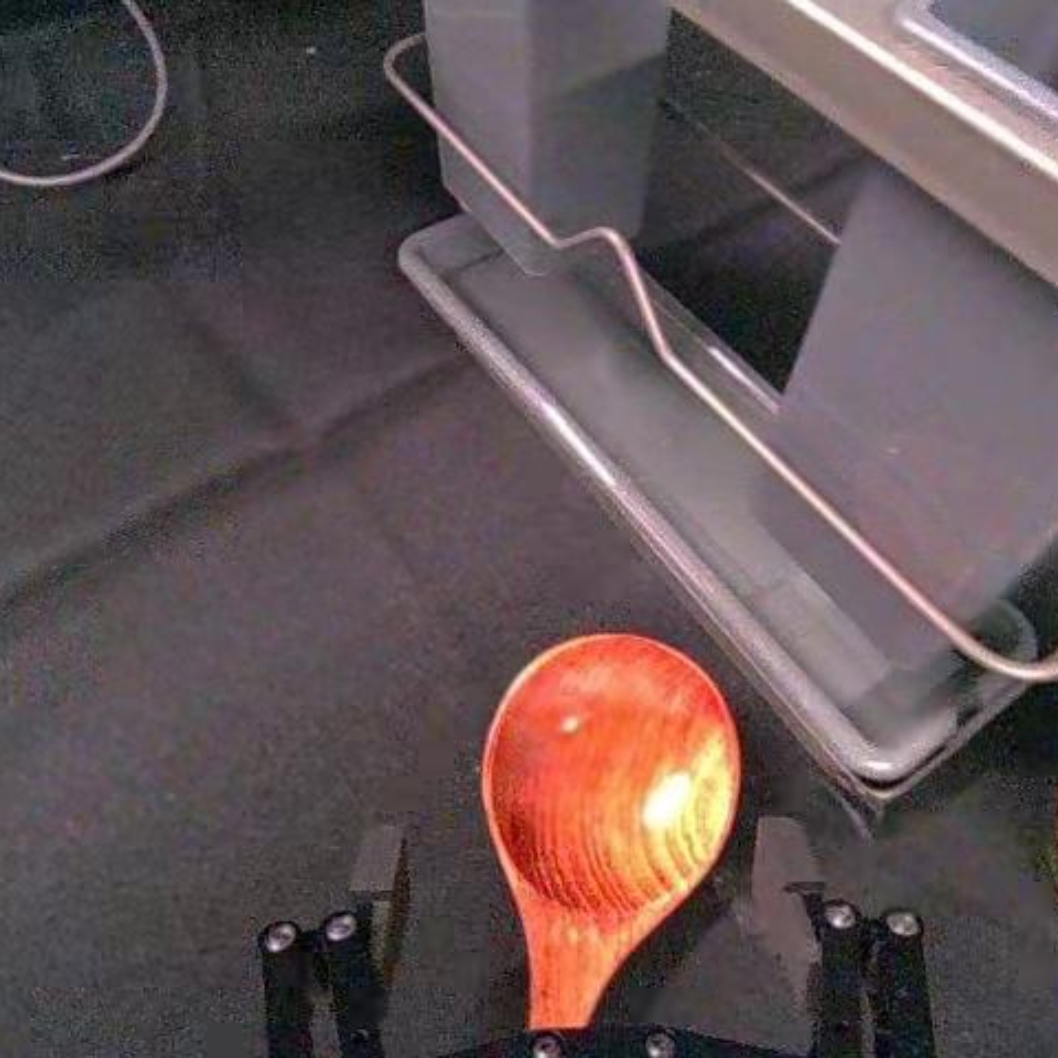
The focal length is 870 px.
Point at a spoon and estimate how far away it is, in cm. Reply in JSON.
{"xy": [609, 772], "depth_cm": 21.2}
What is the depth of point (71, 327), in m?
0.305
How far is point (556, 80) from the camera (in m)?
0.210
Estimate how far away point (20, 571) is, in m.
0.256
